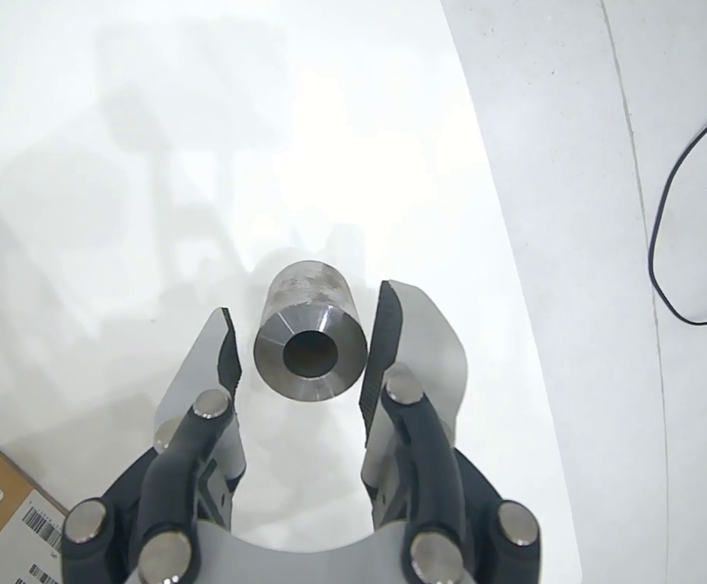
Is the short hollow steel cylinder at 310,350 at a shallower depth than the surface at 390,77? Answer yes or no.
Yes.

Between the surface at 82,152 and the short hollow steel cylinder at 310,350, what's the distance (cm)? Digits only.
12.1

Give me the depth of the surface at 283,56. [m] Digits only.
0.128

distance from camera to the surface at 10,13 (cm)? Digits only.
11.0

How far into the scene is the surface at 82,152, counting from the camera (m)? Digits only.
0.131

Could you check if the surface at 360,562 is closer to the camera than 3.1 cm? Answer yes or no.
No.

